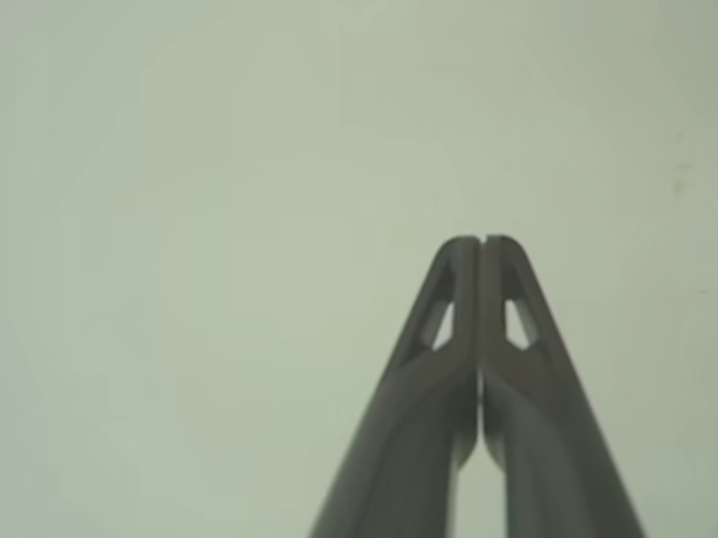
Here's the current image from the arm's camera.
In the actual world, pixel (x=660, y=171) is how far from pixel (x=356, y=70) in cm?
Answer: ~28.2 centimeters
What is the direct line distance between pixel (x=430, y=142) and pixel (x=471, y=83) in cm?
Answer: ~6.1 centimeters
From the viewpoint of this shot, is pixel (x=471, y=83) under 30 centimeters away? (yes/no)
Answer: no
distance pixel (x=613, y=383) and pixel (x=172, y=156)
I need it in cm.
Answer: ~48.1 centimeters
